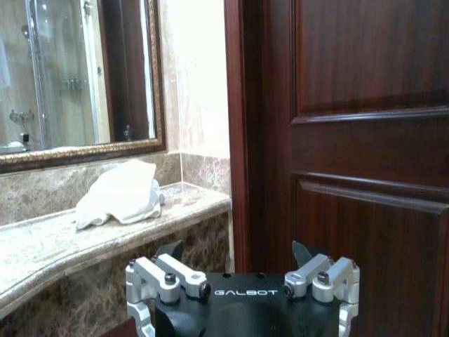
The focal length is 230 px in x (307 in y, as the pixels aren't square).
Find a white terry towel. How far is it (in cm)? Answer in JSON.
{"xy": [125, 193], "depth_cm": 70.5}
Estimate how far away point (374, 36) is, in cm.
58.8
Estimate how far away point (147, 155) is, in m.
1.01
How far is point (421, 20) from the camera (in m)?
0.52
